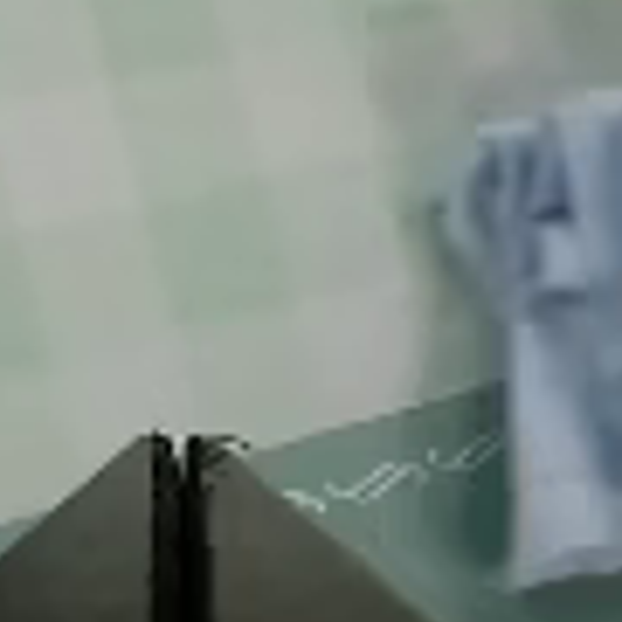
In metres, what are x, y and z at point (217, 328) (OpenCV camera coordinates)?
(-0.027, 0.005, 0.485)

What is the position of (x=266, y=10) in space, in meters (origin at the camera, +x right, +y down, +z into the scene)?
(-0.014, -0.092, 0.508)

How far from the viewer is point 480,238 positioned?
0.516 metres

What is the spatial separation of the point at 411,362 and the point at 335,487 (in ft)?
0.150

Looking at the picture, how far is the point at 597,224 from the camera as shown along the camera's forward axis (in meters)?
0.492

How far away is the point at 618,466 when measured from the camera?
0.485 m

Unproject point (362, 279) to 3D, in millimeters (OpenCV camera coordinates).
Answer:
(16, -9, 505)

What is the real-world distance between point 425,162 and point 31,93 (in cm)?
12.5

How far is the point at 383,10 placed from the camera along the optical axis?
52.3 centimetres

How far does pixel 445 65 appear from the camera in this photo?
1.731ft

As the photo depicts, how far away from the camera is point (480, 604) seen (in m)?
0.501

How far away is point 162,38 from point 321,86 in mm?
52

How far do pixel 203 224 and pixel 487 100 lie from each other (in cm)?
10.6

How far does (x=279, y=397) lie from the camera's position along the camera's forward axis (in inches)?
19.23

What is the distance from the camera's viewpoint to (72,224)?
474 mm

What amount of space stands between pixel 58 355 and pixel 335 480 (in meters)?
0.090

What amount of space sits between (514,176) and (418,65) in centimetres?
4.9

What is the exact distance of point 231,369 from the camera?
0.485m
